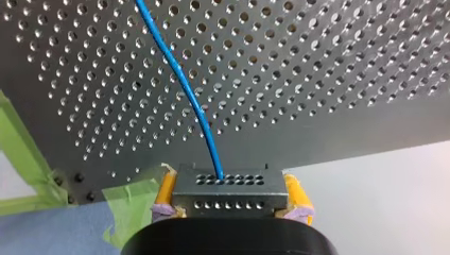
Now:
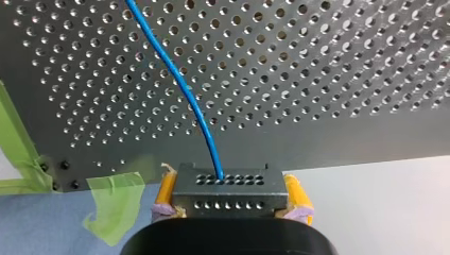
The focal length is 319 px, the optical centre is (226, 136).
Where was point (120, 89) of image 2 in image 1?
[130, 97]
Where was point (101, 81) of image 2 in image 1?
[110, 90]
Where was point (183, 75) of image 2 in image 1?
[192, 78]
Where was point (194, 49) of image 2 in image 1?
[203, 50]
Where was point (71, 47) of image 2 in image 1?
[77, 58]
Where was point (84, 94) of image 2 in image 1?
[93, 104]
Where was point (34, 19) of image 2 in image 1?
[36, 33]
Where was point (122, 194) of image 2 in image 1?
[139, 203]
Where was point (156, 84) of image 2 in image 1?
[166, 89]
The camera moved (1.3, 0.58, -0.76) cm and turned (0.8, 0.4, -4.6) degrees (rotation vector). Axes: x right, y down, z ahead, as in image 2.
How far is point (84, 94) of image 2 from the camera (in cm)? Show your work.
Match in image 1: (93, 104)
Lens distortion: small
With the camera's turn undone = (93, 104) rotated by (-0.8, -0.4, 4.6) degrees = (93, 98)
Disparity in x = 93 - 84 = 9 px, too small to triangulate
Depth ≈ 34.8 cm
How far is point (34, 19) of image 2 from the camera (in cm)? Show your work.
Match in image 1: (36, 33)
Lens distortion: small
With the camera's turn undone = (36, 33) rotated by (-0.8, -0.4, 4.6) degrees = (43, 23)
Disparity in x = 43 - 34 = 9 px, too small to triangulate
Depth ≈ 30.9 cm
